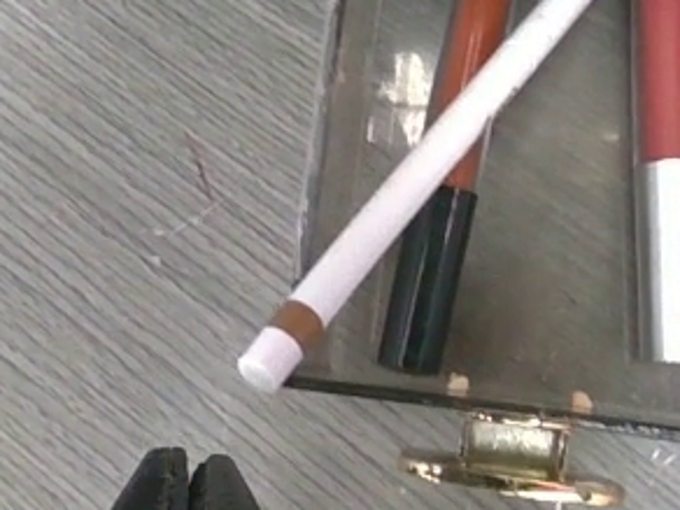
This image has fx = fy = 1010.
the surface at (513,294) z distance from camera ... 225 mm.
real distance the surface at (522,112) to the surface at (119,292) ... 99 mm.
depth reading for the surface at (243,147) ... 236 mm.
distance camera to the surface at (268,103) ... 237 mm.
real distance the surface at (622,343) to the surface at (513,294) ... 25 mm.
depth at the surface at (622,343) ... 222 mm.
